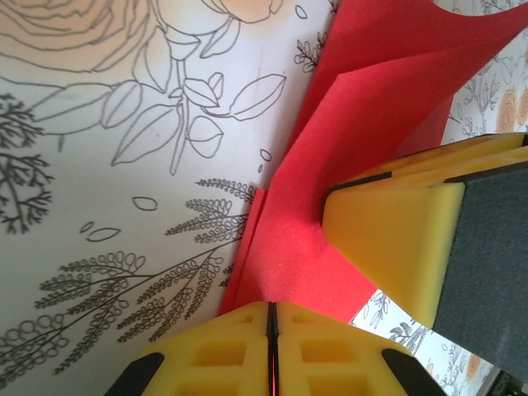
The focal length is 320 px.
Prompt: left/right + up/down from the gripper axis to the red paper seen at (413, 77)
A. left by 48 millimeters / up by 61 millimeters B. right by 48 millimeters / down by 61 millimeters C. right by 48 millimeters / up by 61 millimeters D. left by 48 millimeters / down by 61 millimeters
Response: C

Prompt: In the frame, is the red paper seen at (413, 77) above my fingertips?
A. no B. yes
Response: B

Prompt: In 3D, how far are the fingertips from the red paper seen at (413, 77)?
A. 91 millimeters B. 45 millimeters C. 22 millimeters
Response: A

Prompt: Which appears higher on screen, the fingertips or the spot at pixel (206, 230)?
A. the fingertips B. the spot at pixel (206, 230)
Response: B

